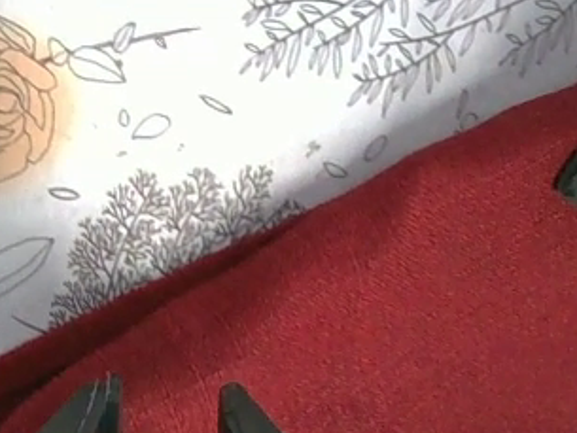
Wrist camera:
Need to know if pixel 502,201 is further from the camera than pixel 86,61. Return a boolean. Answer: True
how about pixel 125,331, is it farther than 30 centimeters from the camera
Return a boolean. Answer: False
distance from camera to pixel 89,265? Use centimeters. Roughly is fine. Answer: 16 centimeters.
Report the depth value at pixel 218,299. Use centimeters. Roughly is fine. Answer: 17 centimeters.
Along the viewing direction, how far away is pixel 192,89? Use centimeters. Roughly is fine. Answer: 17 centimeters.
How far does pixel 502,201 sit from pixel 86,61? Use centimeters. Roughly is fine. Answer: 11 centimeters.
